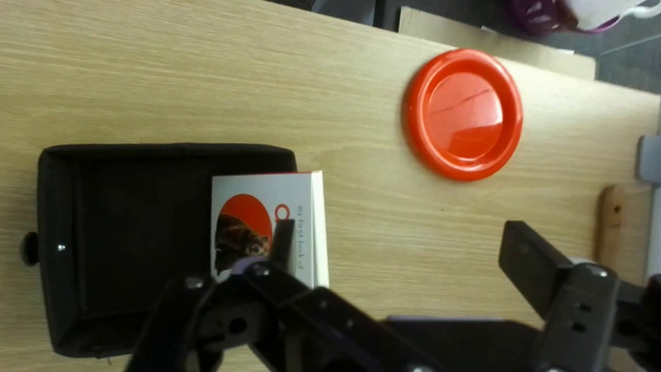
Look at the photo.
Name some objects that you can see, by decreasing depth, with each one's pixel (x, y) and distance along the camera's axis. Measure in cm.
cardboard piece: [429, 27]; 54.4 cm
wooden handle: [611, 210]; 45.5 cm
black fabric box: [116, 222]; 30.4 cm

